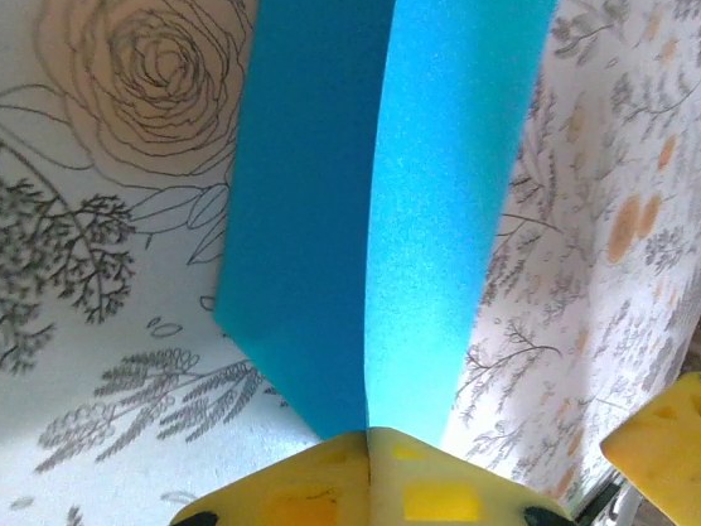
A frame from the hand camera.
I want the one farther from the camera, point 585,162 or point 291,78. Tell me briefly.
Checking point 585,162 against point 291,78, the farther from the camera turns out to be point 585,162.
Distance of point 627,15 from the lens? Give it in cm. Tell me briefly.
From where the picture was taken, point 627,15 is about 19.4 cm away.
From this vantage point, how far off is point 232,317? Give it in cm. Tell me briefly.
The depth of point 232,317 is 10.4 cm.
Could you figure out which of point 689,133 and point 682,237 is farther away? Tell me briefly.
Of point 689,133 and point 682,237, the camera is farther from point 682,237.
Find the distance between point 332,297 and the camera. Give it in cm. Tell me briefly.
The distance between the lens and point 332,297 is 8.7 cm.
